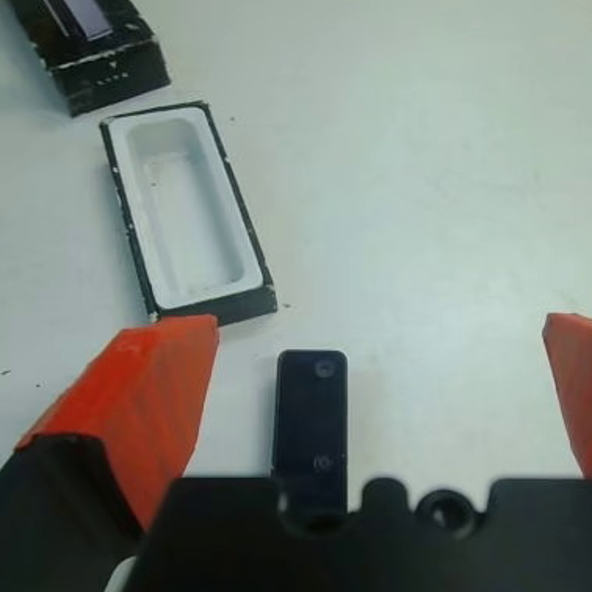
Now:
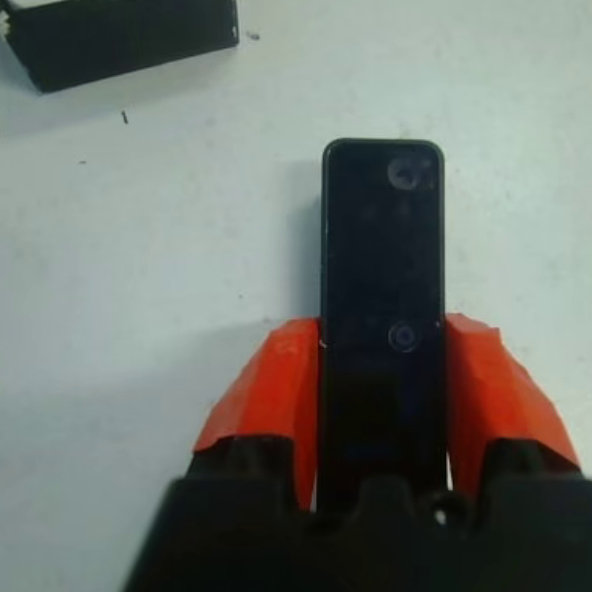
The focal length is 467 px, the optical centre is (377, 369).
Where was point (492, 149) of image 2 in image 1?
[426, 363]
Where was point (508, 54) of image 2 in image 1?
[437, 307]
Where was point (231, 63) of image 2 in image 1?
[272, 320]
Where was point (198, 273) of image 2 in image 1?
[240, 439]
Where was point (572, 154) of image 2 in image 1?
[479, 365]
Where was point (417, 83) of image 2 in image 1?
[379, 327]
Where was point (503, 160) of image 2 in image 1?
[433, 370]
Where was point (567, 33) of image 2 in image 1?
[476, 293]
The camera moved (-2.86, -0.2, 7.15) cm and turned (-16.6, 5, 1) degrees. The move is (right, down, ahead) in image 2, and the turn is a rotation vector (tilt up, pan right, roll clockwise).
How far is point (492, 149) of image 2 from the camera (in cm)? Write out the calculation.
Same point in image 1: (426, 363)
Lens distortion: small
Without the rotation = (426, 363) rotated by (16.6, -5, -1) degrees = (385, 223)
Parallax in x = 385 - 492 = -107 px
Pixels from centre = 385 - 377 = 8 px
Depth = (focal length * move right - pixels from centre * move ahead) / parallax = (467 * (-2.86) - 8 * 7.15) / (-107) = (-1335.62 - 57.2) / (-107) = -1392.82 / (-107) = 13.0 cm
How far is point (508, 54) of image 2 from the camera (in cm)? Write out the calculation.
Same point in image 1: (437, 307)
Lens distortion: small
Without the rotation = (437, 307) rotated by (16.6, -5, -1) degrees = (397, 160)
Parallax in x = 397 - 508 = -111 px
Pixels from centre = 397 - 377 = 20 px
Depth = (focal length * move right - pixels from centre * move ahead) / parallax = (467 * (-2.86) - 20 * 7.15) / (-111) = (-1335.62 - 143) / (-111) = -1478.62 / (-111) = 13.3 cm
